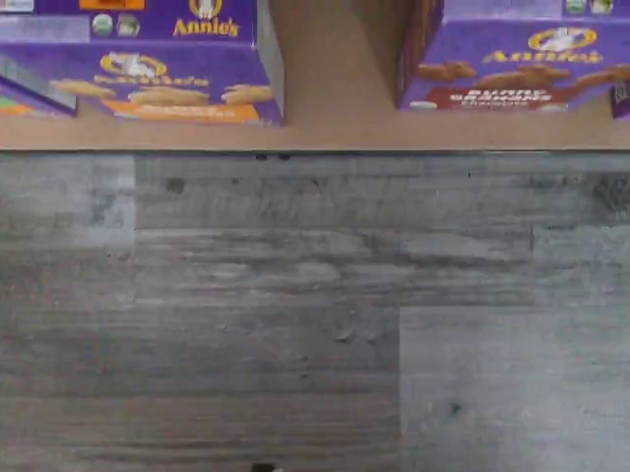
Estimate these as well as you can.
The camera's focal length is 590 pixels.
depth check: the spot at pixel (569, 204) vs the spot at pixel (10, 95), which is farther spot at pixel (569, 204)
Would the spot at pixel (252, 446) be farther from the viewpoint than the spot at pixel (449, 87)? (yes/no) Yes
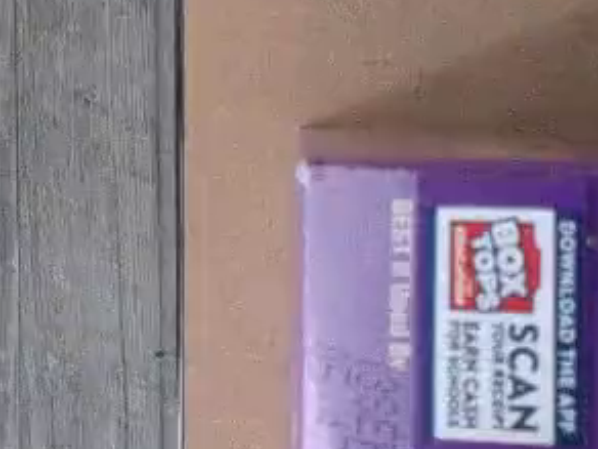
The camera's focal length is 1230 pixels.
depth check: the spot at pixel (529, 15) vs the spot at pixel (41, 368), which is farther spot at pixel (41, 368)
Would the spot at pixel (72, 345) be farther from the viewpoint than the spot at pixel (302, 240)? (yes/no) Yes
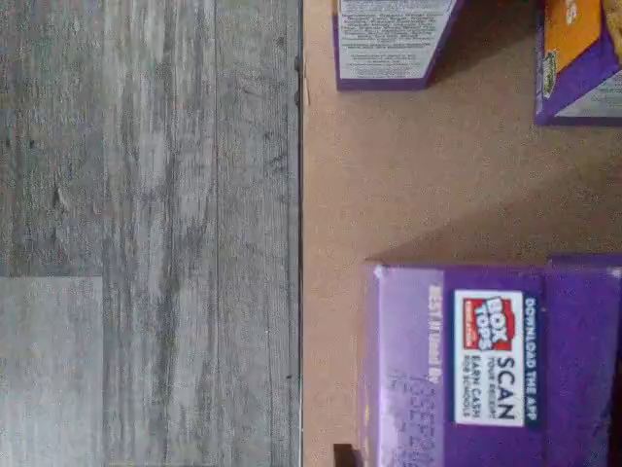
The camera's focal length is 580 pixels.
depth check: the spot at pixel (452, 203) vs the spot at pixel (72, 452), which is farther spot at pixel (72, 452)
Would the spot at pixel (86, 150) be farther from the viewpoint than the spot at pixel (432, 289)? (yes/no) Yes
